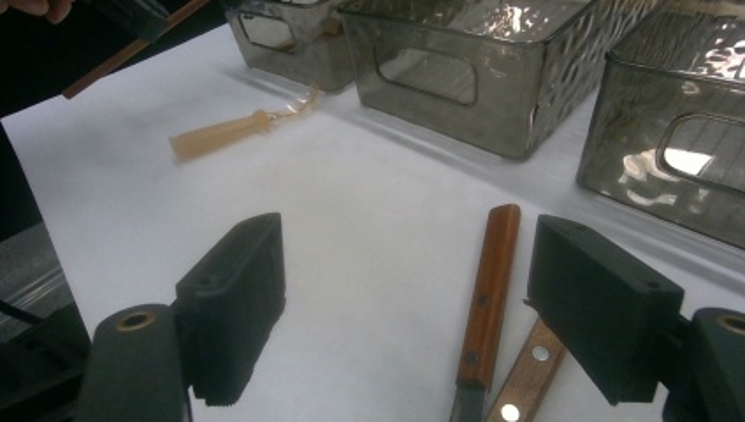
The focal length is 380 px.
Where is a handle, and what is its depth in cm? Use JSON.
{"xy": [499, 240], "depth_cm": 18.8}
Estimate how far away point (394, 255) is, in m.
0.21
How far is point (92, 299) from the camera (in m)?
0.22
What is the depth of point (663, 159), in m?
0.17
